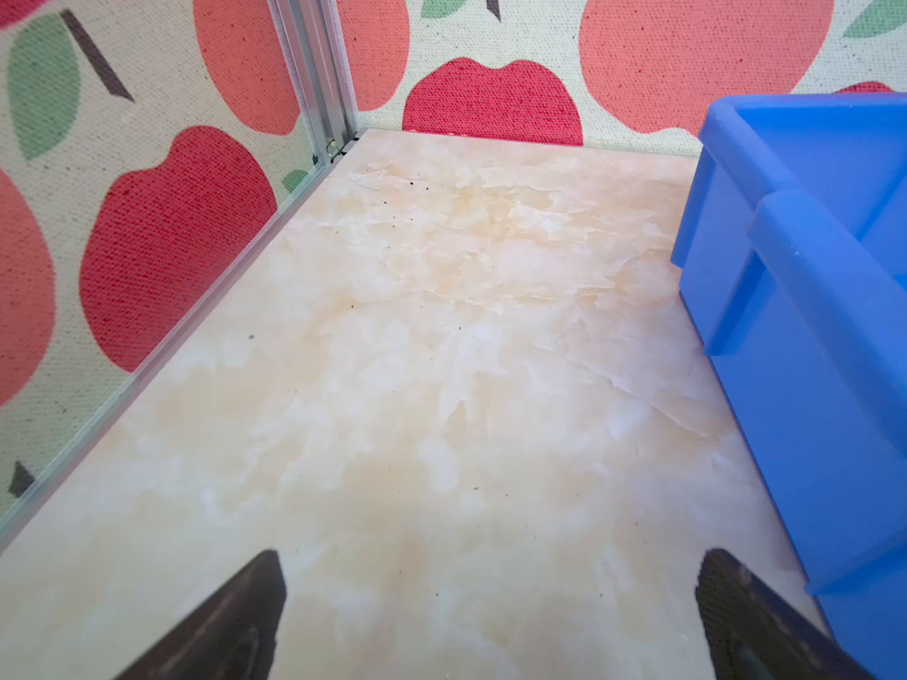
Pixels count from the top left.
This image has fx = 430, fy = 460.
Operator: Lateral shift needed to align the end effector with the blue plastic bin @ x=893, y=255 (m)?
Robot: With respect to the gripper tips, the lateral displacement of the blue plastic bin @ x=893, y=255 is 0.232 m to the right.
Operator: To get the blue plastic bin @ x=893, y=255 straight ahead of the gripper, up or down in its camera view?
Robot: To line up on the blue plastic bin @ x=893, y=255, the camera view shows the gripper should go up.
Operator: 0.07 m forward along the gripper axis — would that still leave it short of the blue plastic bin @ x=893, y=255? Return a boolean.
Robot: true
